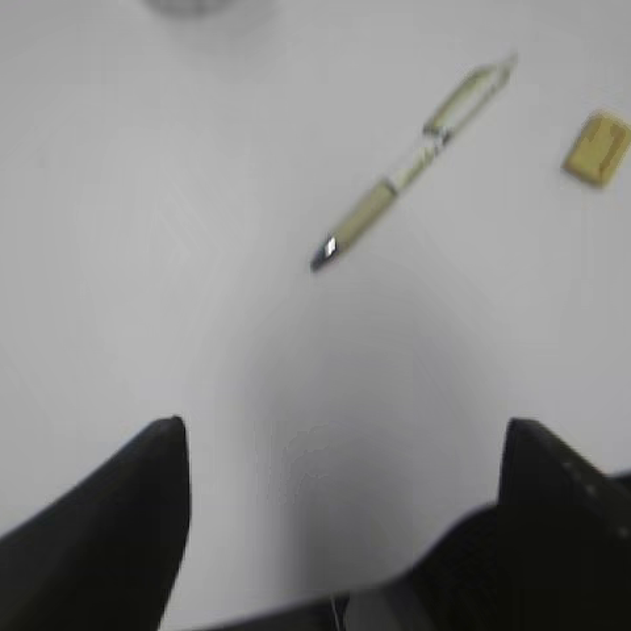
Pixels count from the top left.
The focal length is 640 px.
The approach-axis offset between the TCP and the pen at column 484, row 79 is 22.1 cm.
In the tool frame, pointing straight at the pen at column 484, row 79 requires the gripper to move up.
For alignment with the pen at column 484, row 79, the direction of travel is right.
